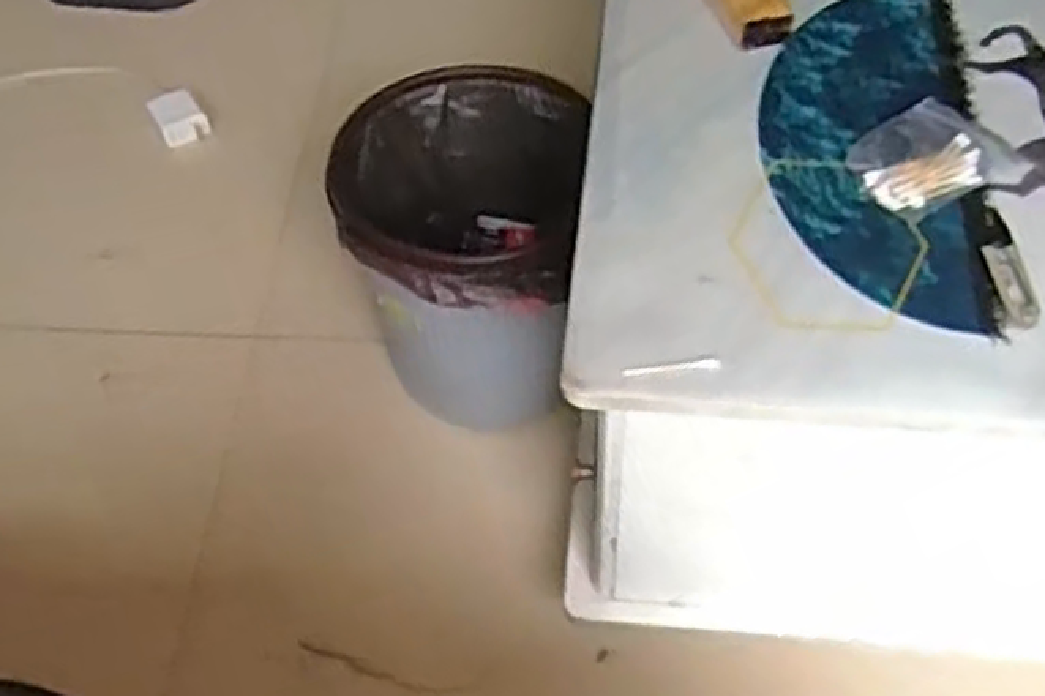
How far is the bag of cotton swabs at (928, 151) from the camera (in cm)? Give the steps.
Endpoints: (861, 186), (1007, 141)
Physical size ≈ 10.4 cm
Size in the image = sqrt((1007 - 861)^2 + (186 - 141)^2) = 153 px
Focal length ≈ 1120 px
Distance from the camera = focal length * physical size / size in the image = 1120 * 10.4 / 153 = 76.1 cm
